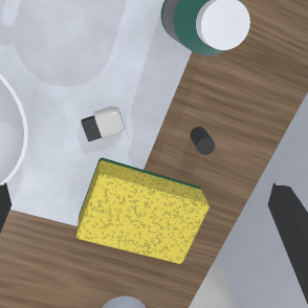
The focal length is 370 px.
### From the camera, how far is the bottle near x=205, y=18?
21.5 cm

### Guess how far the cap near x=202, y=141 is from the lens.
33.5 cm

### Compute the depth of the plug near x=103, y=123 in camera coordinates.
32.9 cm

